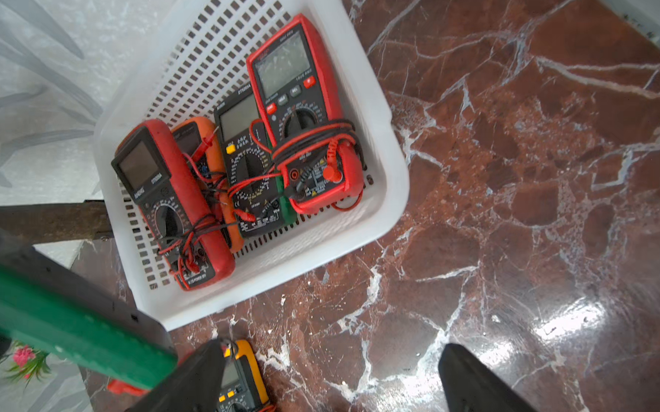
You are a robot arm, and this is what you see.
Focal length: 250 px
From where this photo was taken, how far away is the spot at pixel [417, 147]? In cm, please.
25.4
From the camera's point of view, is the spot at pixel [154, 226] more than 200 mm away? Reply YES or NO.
YES
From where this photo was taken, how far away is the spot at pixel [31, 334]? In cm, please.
13.3
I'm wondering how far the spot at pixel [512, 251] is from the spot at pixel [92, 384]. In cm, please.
93.8
